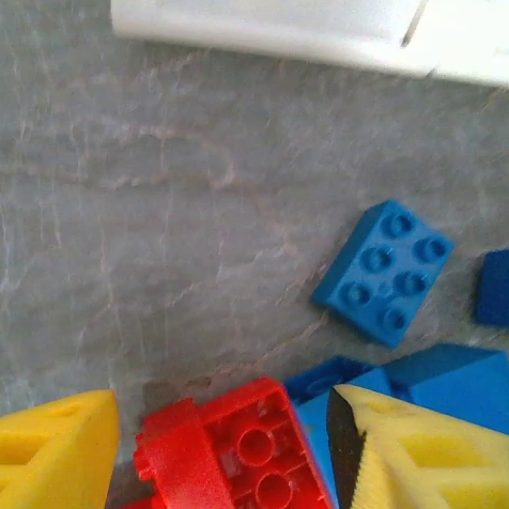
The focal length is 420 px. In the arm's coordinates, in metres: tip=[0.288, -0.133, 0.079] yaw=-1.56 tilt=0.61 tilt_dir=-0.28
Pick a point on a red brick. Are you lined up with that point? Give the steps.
Red brick: pixel (235, 450)
Going straight down, the gripper lands at: (186, 367)
Offset right in the image ~ 0.014 m
Offset up in the image ~ -0.025 m
Image right, in the arm's axes = (cos(yaw), sin(yaw)) = (cos(-1.56), sin(-1.56)) = (0.011, -1.000)
Image up, in the arm's axes = (-sin(yaw), cos(yaw)) = (1.000, 0.011)
Move = offset right * image right + offset up * image up = 0.014 * (0.011, -1.000) + (-0.025) * (1.000, 0.011) = (-0.025, -0.014) m
Target = tip + move = (0.288, -0.133) + (-0.025, -0.014) = (0.263, -0.147) m
Length of the move = sqrt((-0.025)**2 + (-0.014)**2) = 0.029 m
Lined up (within 0.02 m)? 0.029 >= 0.02, so no
